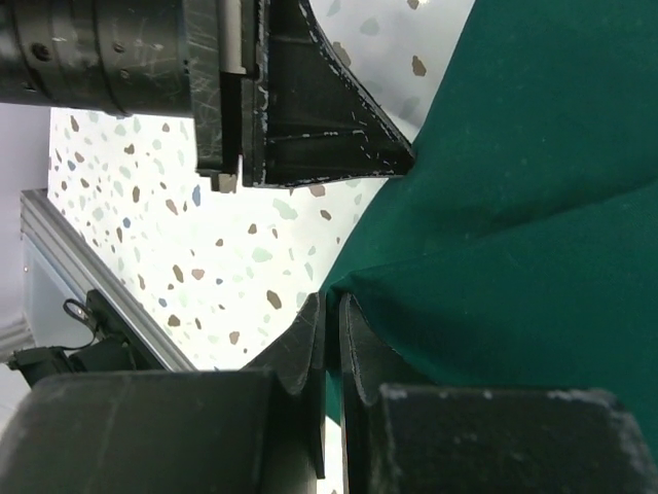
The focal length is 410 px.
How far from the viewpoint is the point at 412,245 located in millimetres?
204

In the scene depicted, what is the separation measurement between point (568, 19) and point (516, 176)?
6.6 cm

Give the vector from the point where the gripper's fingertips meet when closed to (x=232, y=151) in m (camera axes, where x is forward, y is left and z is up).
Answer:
(0.014, 0.041, 0.059)

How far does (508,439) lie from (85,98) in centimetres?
17.8

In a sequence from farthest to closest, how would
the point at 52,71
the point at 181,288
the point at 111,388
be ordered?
1. the point at 181,288
2. the point at 52,71
3. the point at 111,388

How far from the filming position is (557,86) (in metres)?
0.169

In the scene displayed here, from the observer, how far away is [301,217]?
317mm

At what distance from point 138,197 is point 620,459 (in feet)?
1.554

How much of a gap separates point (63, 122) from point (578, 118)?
54.0 cm

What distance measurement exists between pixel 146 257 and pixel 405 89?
1.154 feet

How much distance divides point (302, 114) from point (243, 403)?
0.157m

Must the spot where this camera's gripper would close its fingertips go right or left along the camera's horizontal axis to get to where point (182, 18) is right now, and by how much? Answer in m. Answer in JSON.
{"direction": "left", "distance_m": 0.052}

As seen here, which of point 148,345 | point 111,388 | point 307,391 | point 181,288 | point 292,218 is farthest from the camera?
point 148,345

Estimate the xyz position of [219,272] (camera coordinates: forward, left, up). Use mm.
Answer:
(392, 114, -18)

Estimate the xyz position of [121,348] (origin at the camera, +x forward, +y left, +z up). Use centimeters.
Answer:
(50.5, 27.1, -11.9)

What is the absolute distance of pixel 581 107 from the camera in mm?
166

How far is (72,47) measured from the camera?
13.7 centimetres

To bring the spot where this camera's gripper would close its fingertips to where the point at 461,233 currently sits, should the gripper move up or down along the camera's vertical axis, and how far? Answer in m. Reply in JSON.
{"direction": "up", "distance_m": 0.028}

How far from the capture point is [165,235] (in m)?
0.425

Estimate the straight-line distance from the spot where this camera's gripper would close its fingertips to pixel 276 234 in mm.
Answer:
197

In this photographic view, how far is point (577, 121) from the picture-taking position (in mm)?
167

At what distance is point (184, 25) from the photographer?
13.9 cm

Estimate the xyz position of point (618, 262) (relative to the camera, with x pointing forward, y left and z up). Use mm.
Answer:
(157, -111, -4)

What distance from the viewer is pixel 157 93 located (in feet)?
0.496

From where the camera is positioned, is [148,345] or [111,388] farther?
[148,345]

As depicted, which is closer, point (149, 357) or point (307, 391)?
point (307, 391)
